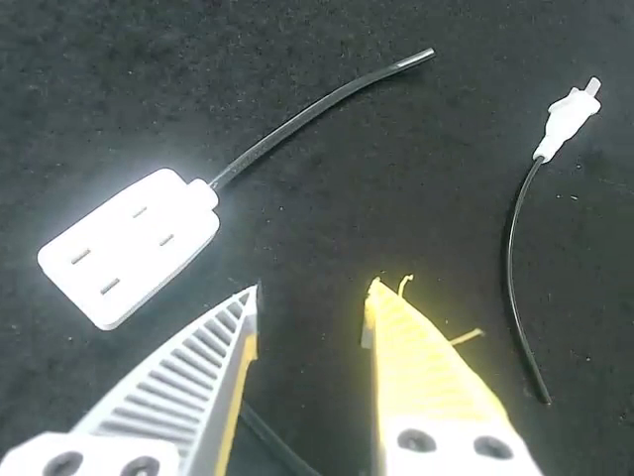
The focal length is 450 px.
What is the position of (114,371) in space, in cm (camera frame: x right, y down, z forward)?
(-5.9, 4.3, 13.9)

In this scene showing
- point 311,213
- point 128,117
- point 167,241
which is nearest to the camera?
point 167,241

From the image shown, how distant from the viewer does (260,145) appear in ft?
0.56

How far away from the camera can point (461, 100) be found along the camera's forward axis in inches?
8.82

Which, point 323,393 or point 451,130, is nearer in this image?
point 323,393

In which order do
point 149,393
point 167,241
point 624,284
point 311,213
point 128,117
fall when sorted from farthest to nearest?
point 624,284 > point 311,213 > point 128,117 > point 167,241 > point 149,393

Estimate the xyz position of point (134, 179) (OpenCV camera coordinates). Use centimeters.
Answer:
(-5.8, -1.8, 15.3)

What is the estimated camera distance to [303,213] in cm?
17.9

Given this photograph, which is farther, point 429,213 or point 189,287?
point 429,213

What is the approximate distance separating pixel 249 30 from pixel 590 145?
202 millimetres

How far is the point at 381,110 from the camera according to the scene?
204mm

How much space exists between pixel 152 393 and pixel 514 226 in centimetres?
18.8

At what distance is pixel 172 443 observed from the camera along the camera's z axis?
0.244 ft

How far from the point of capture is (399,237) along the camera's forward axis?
19.5 centimetres

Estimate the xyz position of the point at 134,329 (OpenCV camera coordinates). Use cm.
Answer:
(-5.4, 3.1, 14.3)

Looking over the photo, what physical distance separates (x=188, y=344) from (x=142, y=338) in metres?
0.05

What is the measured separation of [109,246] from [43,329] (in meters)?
0.03

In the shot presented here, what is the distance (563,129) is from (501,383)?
137 mm

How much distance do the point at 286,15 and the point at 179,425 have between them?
16.6cm

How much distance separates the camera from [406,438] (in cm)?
7.7

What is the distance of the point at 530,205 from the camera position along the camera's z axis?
9.03 inches

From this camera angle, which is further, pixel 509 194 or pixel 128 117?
pixel 509 194

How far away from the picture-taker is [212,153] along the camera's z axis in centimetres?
16.4
